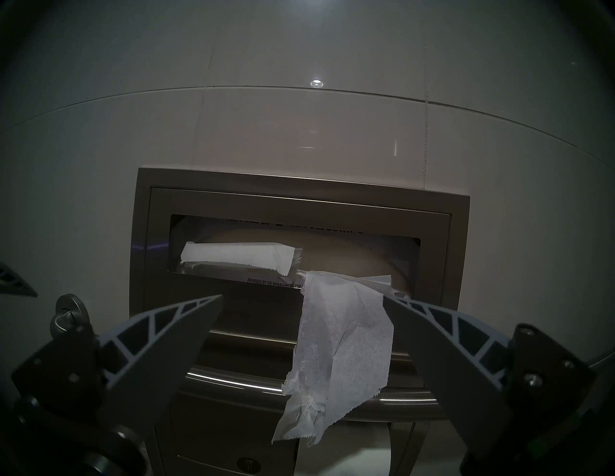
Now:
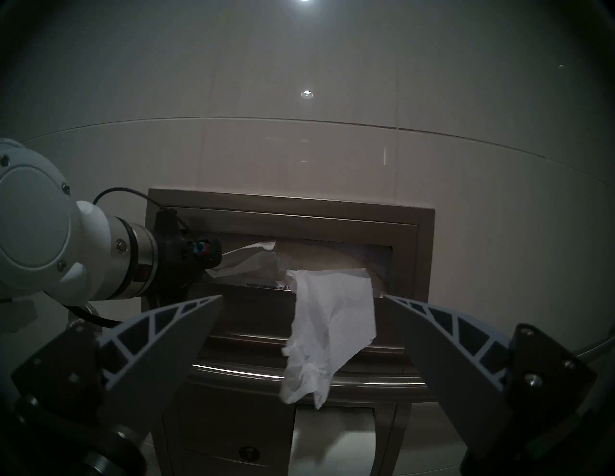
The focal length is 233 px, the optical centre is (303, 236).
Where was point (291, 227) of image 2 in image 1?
[301, 214]
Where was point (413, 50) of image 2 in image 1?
[439, 21]
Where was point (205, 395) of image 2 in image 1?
[200, 403]
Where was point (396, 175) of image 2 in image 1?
[425, 155]
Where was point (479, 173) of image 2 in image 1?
[515, 158]
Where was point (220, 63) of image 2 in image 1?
[223, 29]
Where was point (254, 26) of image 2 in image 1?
out of view
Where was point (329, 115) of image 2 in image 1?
[347, 84]
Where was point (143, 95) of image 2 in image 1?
[137, 67]
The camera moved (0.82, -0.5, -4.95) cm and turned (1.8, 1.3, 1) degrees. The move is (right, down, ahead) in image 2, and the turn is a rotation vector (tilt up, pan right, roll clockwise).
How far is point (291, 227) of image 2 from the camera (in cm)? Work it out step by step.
Match in image 1: (301, 214)
Lens distortion: small
With the camera's turn undone = (301, 214) rotated by (-1.8, -1.3, -1) degrees = (295, 221)
Parallax in y = 221 - 227 = -6 px, too small to triangulate
Depth by eye: about 32.7 cm
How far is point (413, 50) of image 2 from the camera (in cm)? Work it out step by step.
Match in image 1: (439, 21)
Lens distortion: too large to triangulate
Depth by eye: about 33.4 cm
